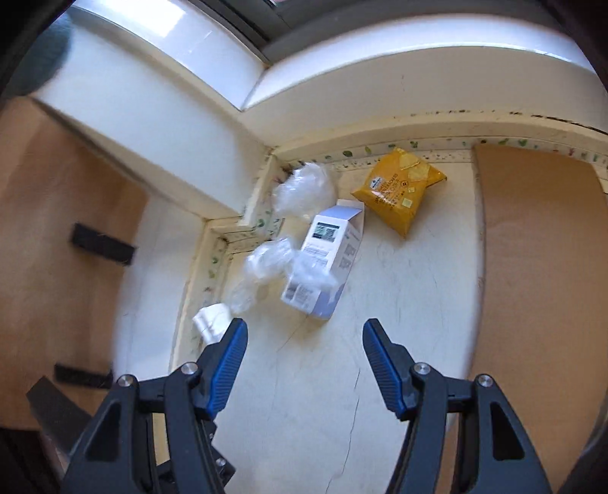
Question: What's the range from the camera to the surface at 312,368? A rough figure will do.
Answer: 20 centimeters

Question: Between the surface at 359,183 and the surface at 359,277, what's the distance? A rough figure will do.
Answer: 10 centimeters

Question: The surface at 202,345 or the surface at 394,340, farther from camera?
Answer: the surface at 202,345

Question: Camera distance of the surface at 359,183? A rough figure will do.
Answer: 24 centimeters

Question: How far are the surface at 394,340 and the surface at 218,376 from each other? A rough figure will do.
Answer: 14 centimeters

Question: Is it the surface at 359,277 or the surface at 218,376 that's farther from the camera?
Answer: the surface at 359,277

Question: What's the distance from my viewpoint to the surface at 116,256? A rough figure will do.
Answer: 18 centimeters

Question: Distance, the surface at 116,256 to the surface at 202,345? A rough figure will do.
Answer: 18 centimeters

